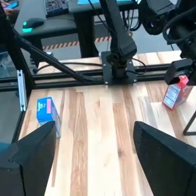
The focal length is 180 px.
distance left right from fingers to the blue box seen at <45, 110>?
About 10.8 cm left.
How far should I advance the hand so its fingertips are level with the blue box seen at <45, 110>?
Roughly 35.8 cm.
